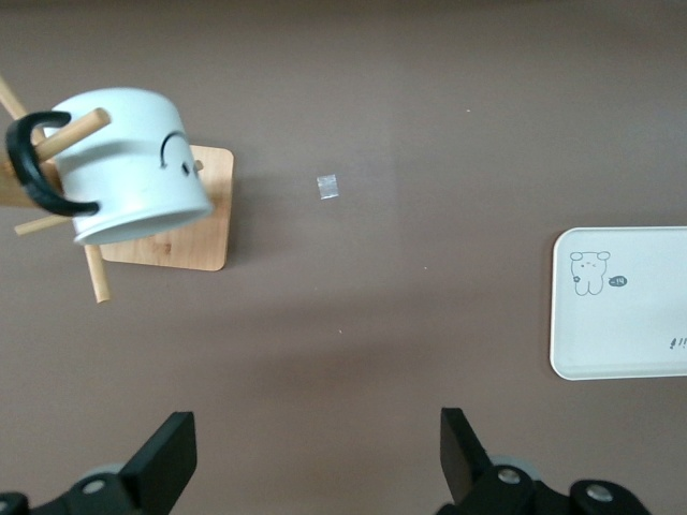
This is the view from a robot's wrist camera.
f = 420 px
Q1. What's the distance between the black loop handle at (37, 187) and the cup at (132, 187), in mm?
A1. 50 millimeters

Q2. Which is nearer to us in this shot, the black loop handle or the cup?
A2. the black loop handle

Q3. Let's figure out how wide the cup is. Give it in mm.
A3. 105 millimeters

